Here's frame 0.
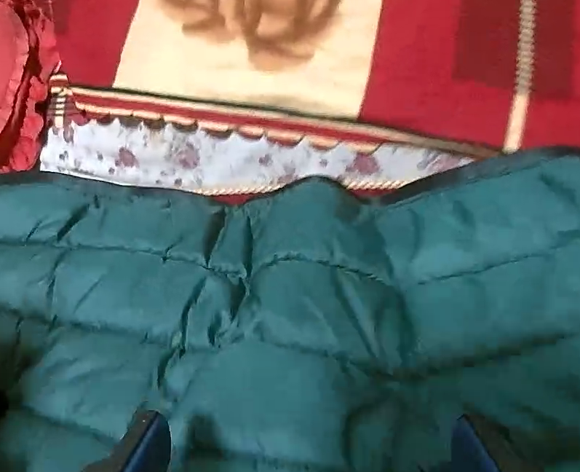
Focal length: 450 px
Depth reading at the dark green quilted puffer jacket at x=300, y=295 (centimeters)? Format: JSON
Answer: {"answer_cm": 16.6}
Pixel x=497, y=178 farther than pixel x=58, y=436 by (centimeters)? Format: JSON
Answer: {"answer_cm": 6.0}
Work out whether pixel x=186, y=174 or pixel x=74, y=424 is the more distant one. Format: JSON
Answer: {"answer": "pixel x=186, y=174"}
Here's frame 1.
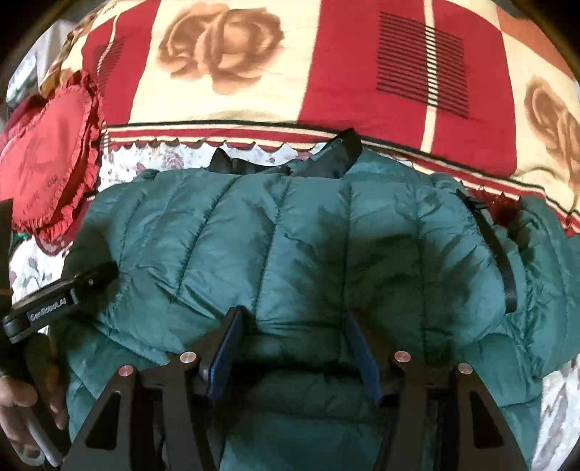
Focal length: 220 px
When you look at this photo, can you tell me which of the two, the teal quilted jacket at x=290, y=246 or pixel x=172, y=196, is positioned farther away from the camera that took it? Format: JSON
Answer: {"answer": "pixel x=172, y=196"}
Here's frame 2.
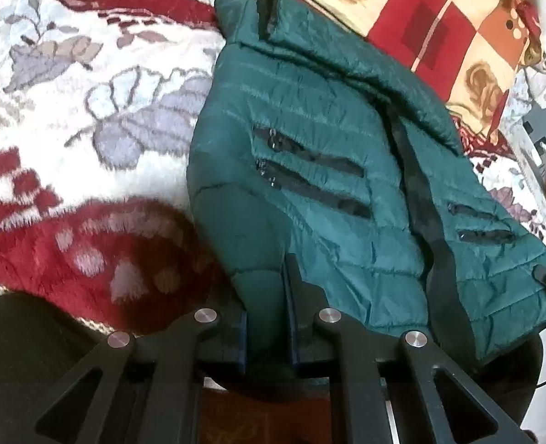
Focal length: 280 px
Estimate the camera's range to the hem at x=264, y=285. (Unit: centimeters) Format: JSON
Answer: {"answer_cm": 9.4}
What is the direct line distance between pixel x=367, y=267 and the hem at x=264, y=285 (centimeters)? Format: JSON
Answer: {"answer_cm": 13.3}
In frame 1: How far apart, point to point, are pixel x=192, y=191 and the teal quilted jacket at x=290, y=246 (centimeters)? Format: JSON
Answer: {"answer_cm": 10.1}
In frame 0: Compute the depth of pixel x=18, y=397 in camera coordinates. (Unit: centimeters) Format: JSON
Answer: {"answer_cm": 14.9}
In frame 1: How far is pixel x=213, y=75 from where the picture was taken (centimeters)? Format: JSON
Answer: {"answer_cm": 19.9}
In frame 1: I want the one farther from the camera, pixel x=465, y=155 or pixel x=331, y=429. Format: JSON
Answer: {"answer": "pixel x=465, y=155"}
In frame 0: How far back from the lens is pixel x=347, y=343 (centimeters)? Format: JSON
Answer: {"answer_cm": 15.4}
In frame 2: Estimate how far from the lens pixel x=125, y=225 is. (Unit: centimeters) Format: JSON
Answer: {"answer_cm": 17.2}
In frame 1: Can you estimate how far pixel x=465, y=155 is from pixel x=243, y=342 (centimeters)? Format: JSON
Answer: {"answer_cm": 28.5}
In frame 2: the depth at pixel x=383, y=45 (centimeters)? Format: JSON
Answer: {"answer_cm": 47.3}
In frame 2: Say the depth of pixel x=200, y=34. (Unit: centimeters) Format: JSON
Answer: {"answer_cm": 30.8}
